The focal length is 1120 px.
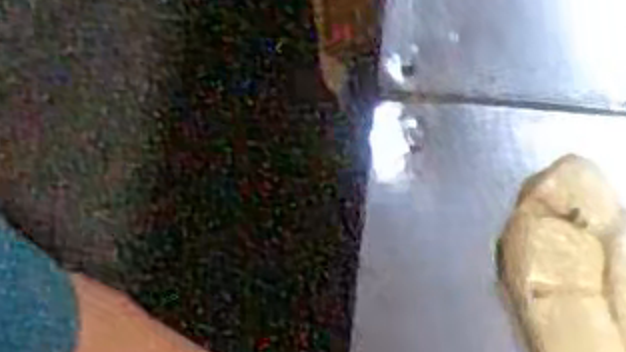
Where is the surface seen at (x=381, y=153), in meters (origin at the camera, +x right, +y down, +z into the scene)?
(0.042, -0.014, 0.691)

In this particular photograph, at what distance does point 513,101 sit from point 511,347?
160 millimetres

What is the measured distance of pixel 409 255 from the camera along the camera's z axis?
668mm

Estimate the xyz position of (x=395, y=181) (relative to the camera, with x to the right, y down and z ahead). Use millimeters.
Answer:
(51, 3, 685)

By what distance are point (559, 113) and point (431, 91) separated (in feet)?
0.269

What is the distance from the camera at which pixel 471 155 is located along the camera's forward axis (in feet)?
2.241

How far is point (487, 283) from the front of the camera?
649 mm

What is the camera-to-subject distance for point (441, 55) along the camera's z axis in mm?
720

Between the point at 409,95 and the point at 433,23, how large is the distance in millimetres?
60

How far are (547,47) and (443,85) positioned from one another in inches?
2.91

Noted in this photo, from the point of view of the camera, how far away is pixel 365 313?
0.657 meters

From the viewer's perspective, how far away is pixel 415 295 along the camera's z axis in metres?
0.657

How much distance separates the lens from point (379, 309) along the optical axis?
656mm

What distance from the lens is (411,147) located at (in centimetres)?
69.1

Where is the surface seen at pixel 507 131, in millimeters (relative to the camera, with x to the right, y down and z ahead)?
(120, -28, 686)

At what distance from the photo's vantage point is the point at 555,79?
2.311ft
